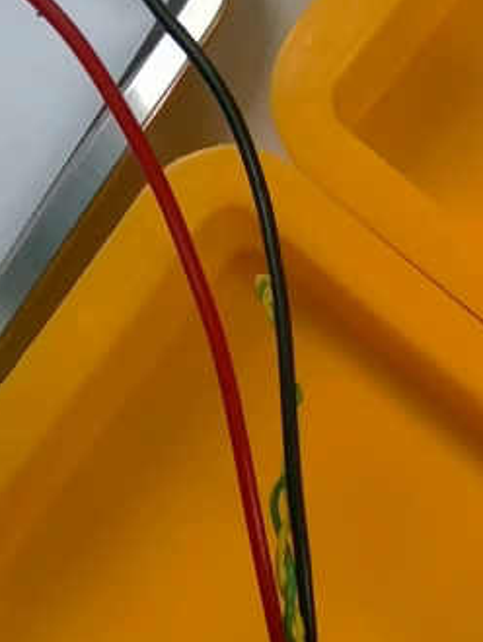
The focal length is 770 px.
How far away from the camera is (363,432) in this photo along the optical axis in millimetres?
261

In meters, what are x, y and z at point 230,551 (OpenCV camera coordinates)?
(-0.004, 0.081, 0.265)

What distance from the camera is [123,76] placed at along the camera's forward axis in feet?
0.879

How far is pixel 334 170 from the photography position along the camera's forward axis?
197mm

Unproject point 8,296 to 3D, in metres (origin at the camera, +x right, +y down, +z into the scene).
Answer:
(-0.074, -0.007, 0.255)

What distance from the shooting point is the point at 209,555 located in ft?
0.872

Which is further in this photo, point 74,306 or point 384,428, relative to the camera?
point 384,428

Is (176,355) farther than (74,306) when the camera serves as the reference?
Yes

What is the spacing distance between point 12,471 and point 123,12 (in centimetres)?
15.5

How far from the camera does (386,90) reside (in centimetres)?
25.8

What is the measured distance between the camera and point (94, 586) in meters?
0.269

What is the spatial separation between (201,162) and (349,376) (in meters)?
0.098

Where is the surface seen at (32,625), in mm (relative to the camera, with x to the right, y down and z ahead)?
(-76, 110, 271)

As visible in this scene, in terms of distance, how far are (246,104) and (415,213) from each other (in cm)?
9.3

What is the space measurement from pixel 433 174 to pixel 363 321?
0.226 ft

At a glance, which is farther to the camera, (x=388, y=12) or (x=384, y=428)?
(x=384, y=428)

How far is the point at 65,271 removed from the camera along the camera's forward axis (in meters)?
0.266

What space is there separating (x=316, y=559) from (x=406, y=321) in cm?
10.8

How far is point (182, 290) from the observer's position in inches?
8.45

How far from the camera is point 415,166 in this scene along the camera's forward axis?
259mm

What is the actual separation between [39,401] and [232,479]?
87 millimetres
